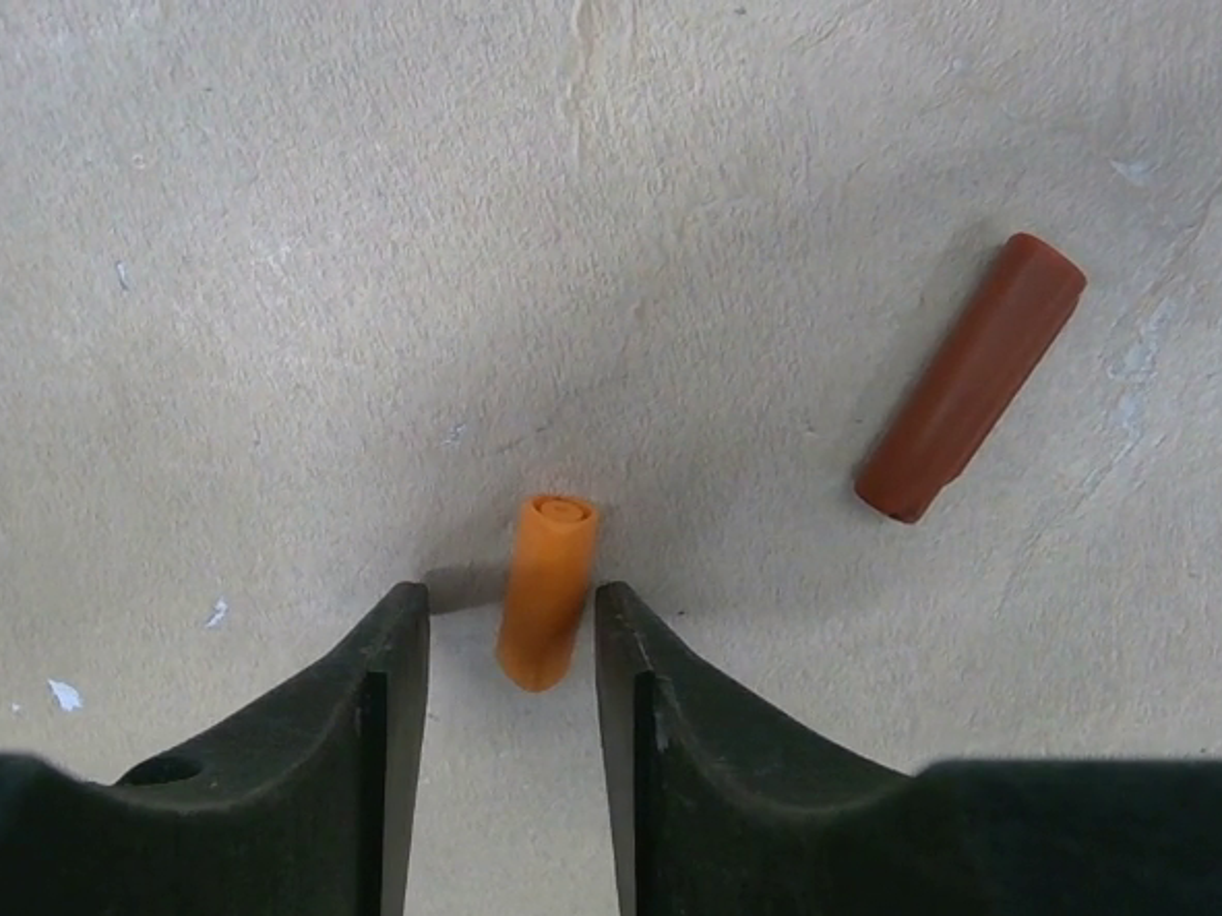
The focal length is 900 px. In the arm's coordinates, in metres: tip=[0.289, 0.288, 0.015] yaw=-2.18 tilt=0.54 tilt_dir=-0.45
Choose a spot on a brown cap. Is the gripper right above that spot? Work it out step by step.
Brown cap: pixel (1024, 300)
Going straight down, the gripper lands at: (511, 603)
Gap right in the picture ≈ 0.070 m
Gap up in the picture ≈ 0.051 m
Picture right, in the arm's axes = (cos(yaw), sin(yaw)) = (cos(-2.18), sin(-2.18)) = (-0.572, -0.820)
Picture up, in the arm's axes = (-sin(yaw), cos(yaw)) = (0.820, -0.572)
Move = gap right × picture right + gap up × picture up = 0.070 × (-0.572, -0.820) + 0.051 × (0.820, -0.572) = (0.002, -0.087) m
Target = tip + move = (0.289, 0.288) + (0.002, -0.087) = (0.291, 0.201) m
Distance to move = √(0.002² + (-0.087)²) = 0.087 m
Lined up (within 0.02 m)? 0.087 ≥ 0.02, so no
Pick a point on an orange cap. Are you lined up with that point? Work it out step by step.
Orange cap: pixel (557, 522)
Going straight down, the gripper lands at: (511, 603)
Gap right in the picture ≈ 0.008 m
Gap up in the picture ≈ 0.017 m
Picture right, in the arm's axes = (cos(yaw), sin(yaw)) = (cos(-2.18), sin(-2.18)) = (-0.572, -0.820)
Picture up, in the arm's axes = (-sin(yaw), cos(yaw)) = (0.820, -0.572)
Move = gap right × picture right + gap up × picture up = 0.008 × (-0.572, -0.820) + 0.017 × (0.820, -0.572) = (0.009, -0.016) m
Target = tip + move = (0.289, 0.288) + (0.009, -0.016) = (0.298, 0.272) m
Distance to move = √(0.009² + (-0.016)²) = 0.018 m
Lined up (within 0.02 m)? 0.018 < 0.02, so yes
